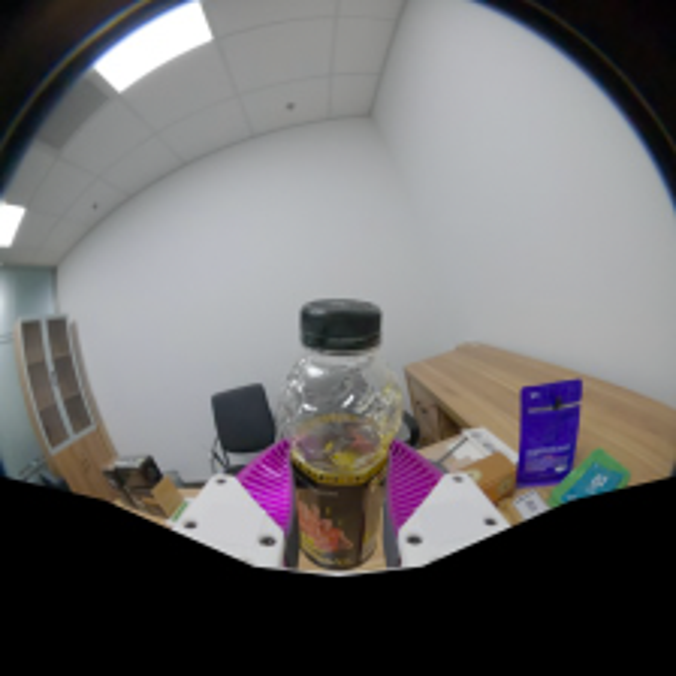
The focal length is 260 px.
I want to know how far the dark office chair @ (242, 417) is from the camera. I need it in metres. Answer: 1.437
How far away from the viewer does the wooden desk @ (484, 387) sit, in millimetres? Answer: 798
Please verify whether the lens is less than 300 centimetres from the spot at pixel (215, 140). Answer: yes
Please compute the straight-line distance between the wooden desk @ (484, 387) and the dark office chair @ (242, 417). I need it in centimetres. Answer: 128.3
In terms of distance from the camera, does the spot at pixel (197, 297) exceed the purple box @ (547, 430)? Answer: yes
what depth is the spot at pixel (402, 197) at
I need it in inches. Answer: 63.8
